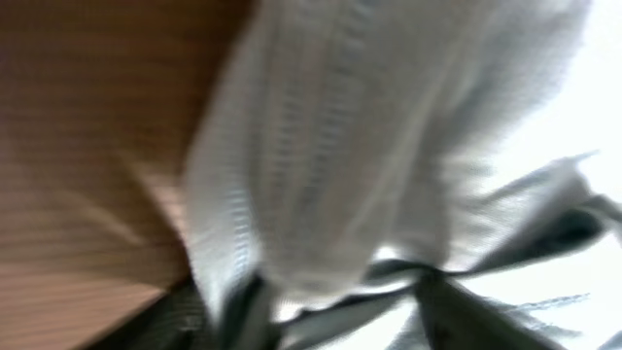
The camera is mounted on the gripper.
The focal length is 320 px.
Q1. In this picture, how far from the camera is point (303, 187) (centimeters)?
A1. Looks like 8.0 cm.

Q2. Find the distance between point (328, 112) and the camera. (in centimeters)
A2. Maybe 7.3 cm.

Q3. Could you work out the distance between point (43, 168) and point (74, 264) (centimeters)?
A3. 2.8 cm or so.

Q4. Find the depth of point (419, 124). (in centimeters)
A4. 8.0 cm.

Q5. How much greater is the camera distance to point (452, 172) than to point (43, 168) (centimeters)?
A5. Roughly 2.6 cm farther from the camera.

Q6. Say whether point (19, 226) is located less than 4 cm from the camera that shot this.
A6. no

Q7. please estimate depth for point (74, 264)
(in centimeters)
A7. Somewhere near 7.9 cm.

